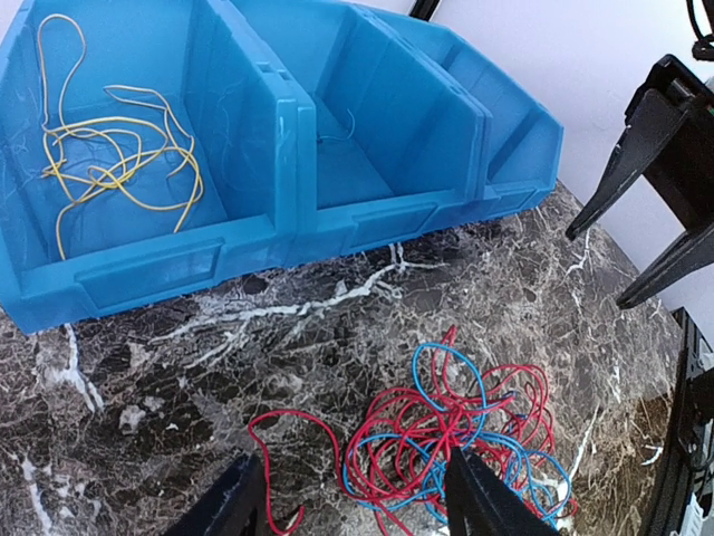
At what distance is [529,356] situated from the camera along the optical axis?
0.286 meters

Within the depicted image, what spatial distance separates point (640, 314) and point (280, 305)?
1.512 ft

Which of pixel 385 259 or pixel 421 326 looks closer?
pixel 421 326

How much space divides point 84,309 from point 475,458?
6.94 inches

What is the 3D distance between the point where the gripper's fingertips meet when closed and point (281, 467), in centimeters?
10.7

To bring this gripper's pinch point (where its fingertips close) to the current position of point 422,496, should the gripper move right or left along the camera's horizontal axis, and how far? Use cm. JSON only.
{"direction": "right", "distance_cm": 4.1}

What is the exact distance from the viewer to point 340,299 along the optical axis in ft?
0.836

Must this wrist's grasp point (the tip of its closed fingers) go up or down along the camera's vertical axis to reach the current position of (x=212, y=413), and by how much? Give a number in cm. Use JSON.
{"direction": "down", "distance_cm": 2.2}

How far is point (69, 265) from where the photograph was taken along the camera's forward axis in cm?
14.0

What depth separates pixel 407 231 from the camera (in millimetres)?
271

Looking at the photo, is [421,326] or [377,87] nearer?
[421,326]

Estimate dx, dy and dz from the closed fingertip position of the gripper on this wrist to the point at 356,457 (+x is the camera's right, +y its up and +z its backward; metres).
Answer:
(0.002, -0.050, -0.103)

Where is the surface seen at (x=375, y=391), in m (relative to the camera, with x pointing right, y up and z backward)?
(0.017, -0.074, -0.224)

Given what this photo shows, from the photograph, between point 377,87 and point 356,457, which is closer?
point 356,457

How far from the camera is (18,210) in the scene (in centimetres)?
13.6

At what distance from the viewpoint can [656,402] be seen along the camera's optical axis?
0.316 metres

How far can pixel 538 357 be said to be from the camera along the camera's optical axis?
28.8 cm

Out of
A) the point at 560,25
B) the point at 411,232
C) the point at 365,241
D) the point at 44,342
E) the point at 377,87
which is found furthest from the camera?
the point at 560,25

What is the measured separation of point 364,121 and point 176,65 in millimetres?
182

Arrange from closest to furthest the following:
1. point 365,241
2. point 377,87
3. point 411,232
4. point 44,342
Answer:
point 44,342
point 365,241
point 411,232
point 377,87

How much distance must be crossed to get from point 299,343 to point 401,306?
82mm

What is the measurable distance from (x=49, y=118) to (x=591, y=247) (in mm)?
613

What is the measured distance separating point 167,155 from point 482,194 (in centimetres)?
24.5

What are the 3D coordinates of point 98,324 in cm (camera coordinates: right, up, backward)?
(-14.2, -3.1, -18.5)

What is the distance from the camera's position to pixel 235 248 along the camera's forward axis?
0.181 m

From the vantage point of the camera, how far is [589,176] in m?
0.547

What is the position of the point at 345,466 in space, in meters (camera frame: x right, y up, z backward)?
(-0.001, -0.106, -0.190)
